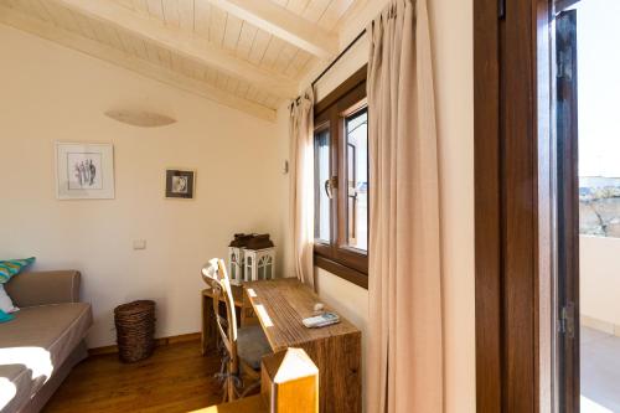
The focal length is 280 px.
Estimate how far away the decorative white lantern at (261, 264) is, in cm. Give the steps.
Endpoints: (259, 249), (259, 280)
Physical size ≈ 27.9 cm
Apparent size = 280 − 249 = 31 px
Distance = focal length × physical size ÷ apparent size = 280 × 27.9 ÷ 31 = 252.0 cm
